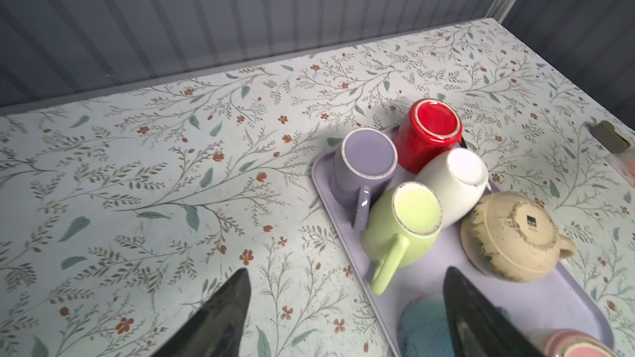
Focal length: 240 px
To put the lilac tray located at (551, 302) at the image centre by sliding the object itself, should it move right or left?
Left
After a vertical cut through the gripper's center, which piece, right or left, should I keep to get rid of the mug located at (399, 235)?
Left
